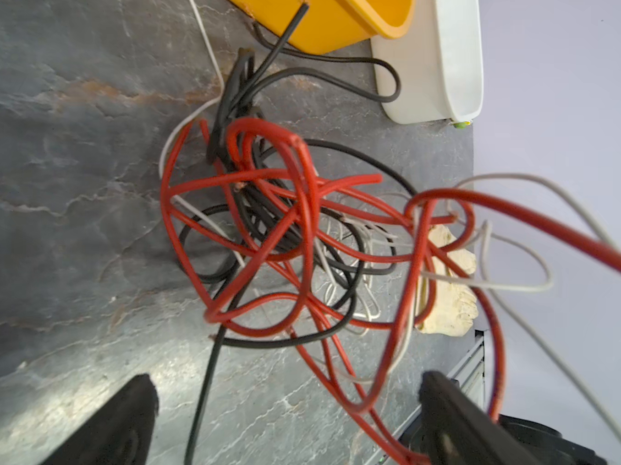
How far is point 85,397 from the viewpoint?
0.12m

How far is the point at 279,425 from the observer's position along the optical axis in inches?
8.08

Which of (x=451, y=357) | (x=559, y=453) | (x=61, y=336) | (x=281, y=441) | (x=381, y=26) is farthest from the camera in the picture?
(x=451, y=357)

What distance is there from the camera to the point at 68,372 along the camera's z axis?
0.368 feet

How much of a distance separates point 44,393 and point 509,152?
742 mm

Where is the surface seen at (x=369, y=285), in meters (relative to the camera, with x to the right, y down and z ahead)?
(0.053, 0.045, 0.297)

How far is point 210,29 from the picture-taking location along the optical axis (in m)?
0.16

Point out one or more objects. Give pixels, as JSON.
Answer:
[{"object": "cables", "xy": [287, 231]}]

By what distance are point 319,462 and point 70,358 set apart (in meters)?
0.20

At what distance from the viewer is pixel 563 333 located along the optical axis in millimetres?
609

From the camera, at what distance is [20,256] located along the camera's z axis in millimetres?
100

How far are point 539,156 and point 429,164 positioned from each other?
1.056 feet

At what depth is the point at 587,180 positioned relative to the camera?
0.58m

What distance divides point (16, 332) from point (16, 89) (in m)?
0.08

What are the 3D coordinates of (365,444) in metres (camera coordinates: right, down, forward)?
(0.047, 0.177, 0.293)

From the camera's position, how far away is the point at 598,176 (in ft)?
1.87

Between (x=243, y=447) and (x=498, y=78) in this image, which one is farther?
(x=498, y=78)

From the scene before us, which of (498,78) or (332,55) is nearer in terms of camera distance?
(332,55)
